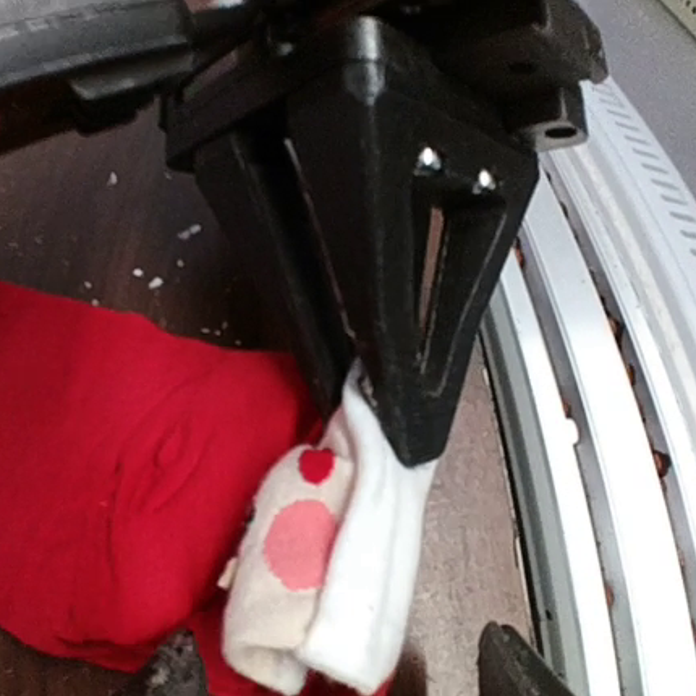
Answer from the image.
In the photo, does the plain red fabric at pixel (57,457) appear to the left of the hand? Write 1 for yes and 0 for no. 1
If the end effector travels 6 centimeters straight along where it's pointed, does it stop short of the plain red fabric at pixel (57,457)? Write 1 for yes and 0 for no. 0
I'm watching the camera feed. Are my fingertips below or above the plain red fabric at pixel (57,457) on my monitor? below
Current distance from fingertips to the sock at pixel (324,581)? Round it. approx 2 centimeters
